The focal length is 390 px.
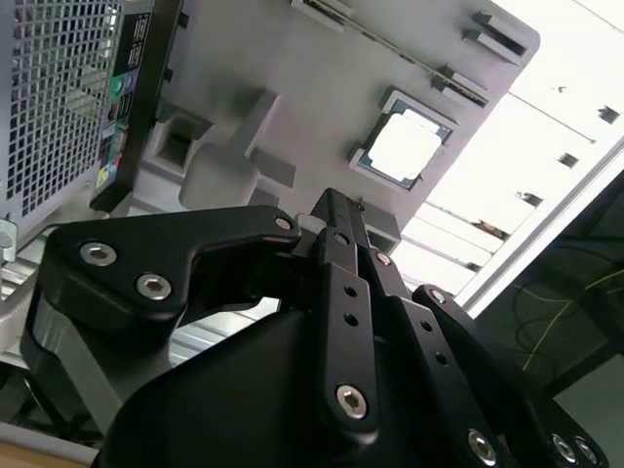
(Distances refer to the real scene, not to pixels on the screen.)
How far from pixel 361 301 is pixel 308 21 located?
0.224m

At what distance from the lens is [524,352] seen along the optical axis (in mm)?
1521

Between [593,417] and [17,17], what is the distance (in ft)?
6.547

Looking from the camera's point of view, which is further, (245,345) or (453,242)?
(453,242)

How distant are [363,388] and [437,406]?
0.052ft

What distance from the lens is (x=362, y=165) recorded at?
0.294 meters

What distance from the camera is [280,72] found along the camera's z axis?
0.272 metres

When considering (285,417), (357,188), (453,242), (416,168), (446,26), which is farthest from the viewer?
(453,242)

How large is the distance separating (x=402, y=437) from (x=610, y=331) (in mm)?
1548

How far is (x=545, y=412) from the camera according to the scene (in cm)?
8.7

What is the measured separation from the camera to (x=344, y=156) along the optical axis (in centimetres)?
30.3

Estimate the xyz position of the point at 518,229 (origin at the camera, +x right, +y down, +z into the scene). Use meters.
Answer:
(0.184, -0.001, 0.339)

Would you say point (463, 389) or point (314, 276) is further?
point (314, 276)

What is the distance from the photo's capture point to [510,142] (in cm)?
29.8

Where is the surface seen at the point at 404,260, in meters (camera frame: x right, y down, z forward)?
(0.087, 0.028, 0.361)

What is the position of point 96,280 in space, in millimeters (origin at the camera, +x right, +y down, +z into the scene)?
(-38, 9, 68)

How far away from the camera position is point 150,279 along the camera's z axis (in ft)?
0.243

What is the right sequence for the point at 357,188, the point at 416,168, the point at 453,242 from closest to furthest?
the point at 416,168 → the point at 357,188 → the point at 453,242

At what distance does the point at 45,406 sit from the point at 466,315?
220.9cm

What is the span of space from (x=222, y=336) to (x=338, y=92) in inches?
11.28

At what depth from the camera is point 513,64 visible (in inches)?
10.30

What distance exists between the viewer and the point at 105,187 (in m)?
0.296

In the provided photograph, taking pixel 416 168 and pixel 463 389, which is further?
pixel 416 168
